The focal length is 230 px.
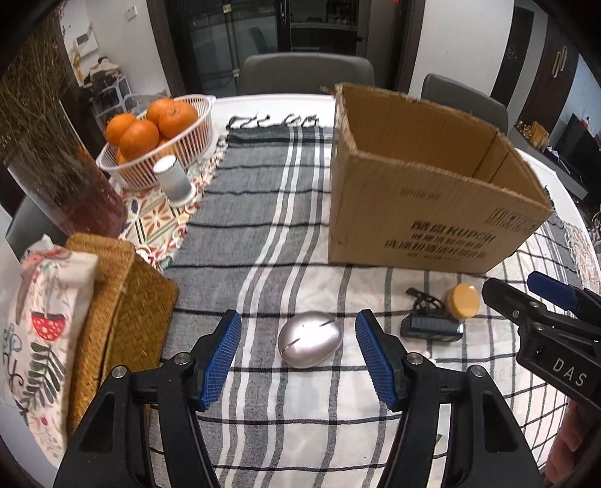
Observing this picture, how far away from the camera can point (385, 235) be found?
7.85 inches

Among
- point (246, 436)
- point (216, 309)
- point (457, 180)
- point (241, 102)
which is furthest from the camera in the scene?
point (241, 102)

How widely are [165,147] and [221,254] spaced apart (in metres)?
0.198

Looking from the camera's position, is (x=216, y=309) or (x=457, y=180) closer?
(x=457, y=180)

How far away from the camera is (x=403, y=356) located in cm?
7.6

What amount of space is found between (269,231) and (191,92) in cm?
167.4

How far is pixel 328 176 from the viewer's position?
1.104 ft

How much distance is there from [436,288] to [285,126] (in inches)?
15.51

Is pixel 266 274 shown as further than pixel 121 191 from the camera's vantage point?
No

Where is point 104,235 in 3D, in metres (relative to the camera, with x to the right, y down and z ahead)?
(-0.318, -0.019, 0.275)

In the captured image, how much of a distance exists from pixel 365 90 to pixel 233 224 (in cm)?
23.2

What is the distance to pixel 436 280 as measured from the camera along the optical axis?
248 mm

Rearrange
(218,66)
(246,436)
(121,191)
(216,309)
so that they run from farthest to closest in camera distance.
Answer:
(218,66)
(121,191)
(216,309)
(246,436)

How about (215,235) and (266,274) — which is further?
(215,235)

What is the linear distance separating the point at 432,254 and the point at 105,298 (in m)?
0.319

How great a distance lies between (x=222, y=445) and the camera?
0.510ft

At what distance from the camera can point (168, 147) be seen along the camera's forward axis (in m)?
0.297

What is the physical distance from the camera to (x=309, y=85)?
1.687 feet

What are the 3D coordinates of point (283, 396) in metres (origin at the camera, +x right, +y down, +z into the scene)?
(-0.016, 0.146, 0.188)

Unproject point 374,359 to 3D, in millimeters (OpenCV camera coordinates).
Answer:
(31, 48, 84)

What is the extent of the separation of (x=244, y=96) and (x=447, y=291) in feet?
2.099

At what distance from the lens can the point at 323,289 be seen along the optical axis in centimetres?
24.6

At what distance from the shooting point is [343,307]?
0.235 m
